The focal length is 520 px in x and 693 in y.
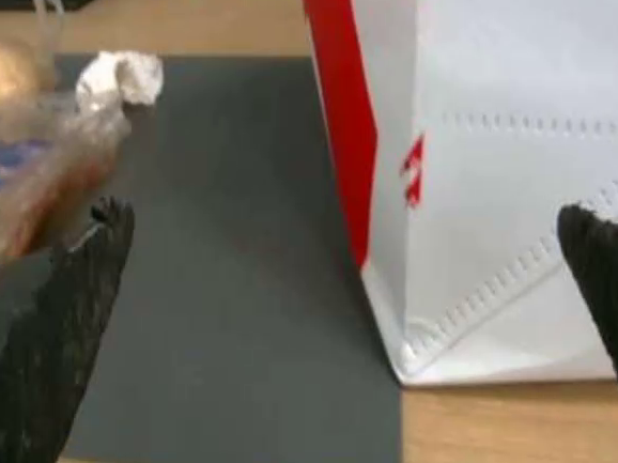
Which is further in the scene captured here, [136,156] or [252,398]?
[136,156]

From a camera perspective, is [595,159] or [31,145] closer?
[595,159]

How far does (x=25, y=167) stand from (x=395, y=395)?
24.9cm

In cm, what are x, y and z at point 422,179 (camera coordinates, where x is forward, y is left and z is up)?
(21.0, -4.6, 1.6)

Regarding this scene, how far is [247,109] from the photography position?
0.461 m

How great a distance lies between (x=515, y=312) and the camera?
0.729 ft

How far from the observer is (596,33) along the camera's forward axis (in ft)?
0.598

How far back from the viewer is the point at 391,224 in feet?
0.749

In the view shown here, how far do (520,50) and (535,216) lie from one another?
5.0cm

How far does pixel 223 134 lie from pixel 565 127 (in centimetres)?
28.9

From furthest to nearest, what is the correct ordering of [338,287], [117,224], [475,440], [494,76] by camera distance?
1. [338,287]
2. [475,440]
3. [494,76]
4. [117,224]

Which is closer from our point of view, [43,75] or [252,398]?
[252,398]

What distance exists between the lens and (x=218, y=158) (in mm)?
399

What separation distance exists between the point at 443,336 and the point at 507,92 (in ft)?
0.278

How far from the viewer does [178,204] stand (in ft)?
1.172

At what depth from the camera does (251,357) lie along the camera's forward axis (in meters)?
0.259

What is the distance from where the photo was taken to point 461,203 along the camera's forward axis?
21.0 cm

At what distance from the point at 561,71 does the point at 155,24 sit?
22.65 inches

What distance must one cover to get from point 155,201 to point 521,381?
246 mm

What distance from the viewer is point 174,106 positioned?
47.2 cm

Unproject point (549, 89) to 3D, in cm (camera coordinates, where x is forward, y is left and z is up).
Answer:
(19.0, -8.8, 3.9)

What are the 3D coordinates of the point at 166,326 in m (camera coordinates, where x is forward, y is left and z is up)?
(0.276, 0.076, -0.038)

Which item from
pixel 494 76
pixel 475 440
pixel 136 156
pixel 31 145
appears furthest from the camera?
pixel 136 156
